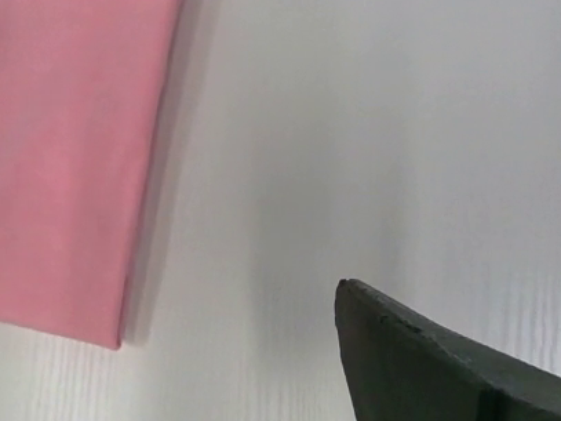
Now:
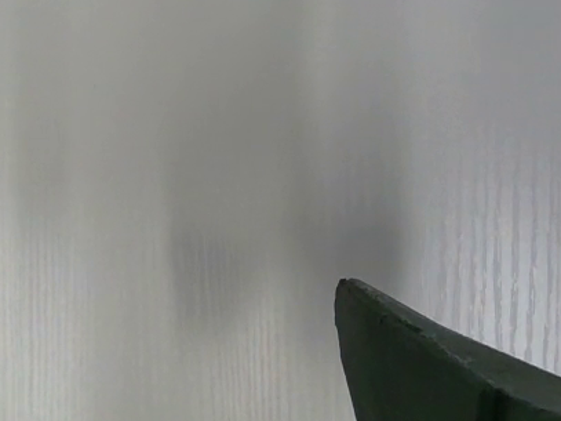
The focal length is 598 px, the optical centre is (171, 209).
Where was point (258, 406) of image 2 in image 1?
out of view
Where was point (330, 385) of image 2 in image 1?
out of view
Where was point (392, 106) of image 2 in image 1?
[462, 248]
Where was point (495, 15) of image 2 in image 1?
[555, 180]
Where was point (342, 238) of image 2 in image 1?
hidden
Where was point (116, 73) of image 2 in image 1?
[223, 194]
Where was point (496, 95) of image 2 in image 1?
[554, 248]
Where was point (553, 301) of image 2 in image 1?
out of view
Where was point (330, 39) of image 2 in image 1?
[410, 185]
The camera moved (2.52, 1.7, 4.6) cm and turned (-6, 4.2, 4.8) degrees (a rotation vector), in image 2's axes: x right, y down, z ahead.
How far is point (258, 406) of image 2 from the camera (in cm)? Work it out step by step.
Same point in image 1: out of view, so can't triangulate
Estimated depth ≈ 23.0 cm
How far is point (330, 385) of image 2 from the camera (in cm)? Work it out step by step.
Same point in image 1: out of view, so can't triangulate
Estimated depth ≈ 22.2 cm
